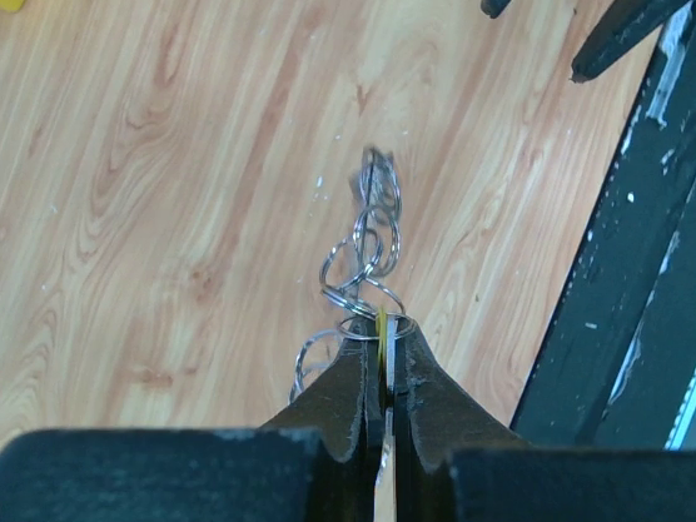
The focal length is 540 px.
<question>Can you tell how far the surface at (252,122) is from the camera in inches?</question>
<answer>17 in</answer>
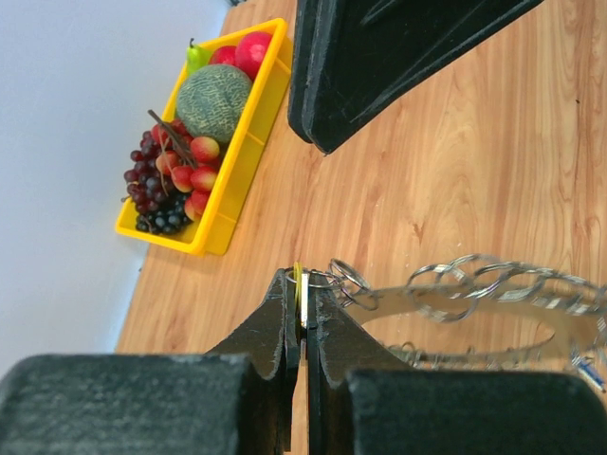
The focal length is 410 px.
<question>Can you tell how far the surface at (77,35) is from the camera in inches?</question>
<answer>27 in</answer>
